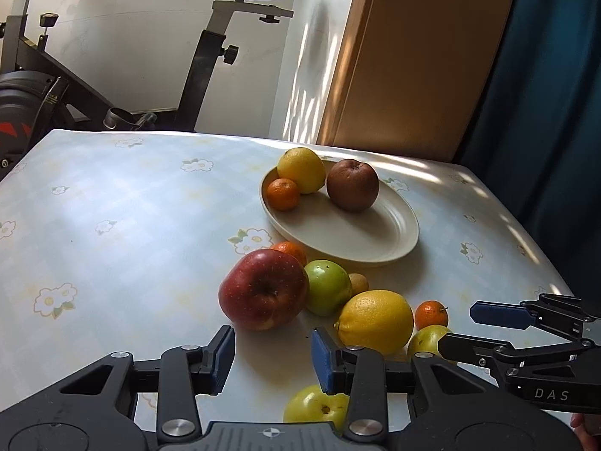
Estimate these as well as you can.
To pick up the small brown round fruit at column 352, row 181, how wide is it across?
about 0.065 metres
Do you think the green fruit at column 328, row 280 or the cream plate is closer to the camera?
the green fruit
